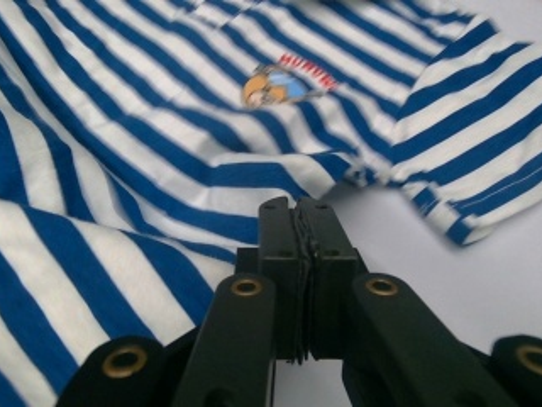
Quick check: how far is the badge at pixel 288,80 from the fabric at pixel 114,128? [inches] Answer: 3.3
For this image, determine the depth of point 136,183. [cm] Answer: 14.5
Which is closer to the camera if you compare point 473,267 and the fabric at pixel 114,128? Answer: point 473,267
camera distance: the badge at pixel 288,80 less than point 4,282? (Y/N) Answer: N
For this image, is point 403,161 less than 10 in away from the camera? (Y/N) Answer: Y
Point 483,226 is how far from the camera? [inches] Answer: 5.5
